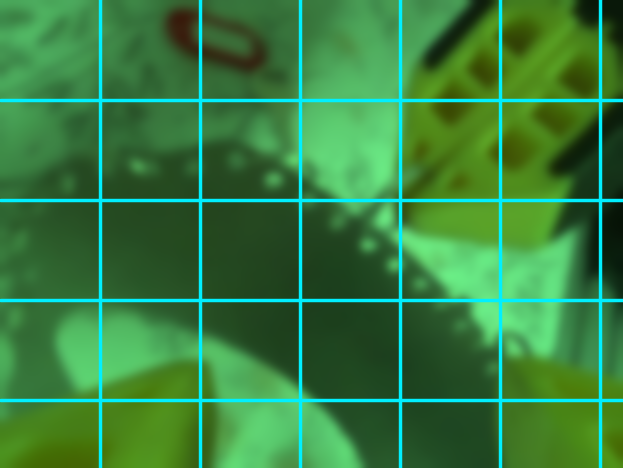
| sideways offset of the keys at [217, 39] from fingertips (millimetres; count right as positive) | -59 |
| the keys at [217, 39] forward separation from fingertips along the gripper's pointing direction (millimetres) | 215 |
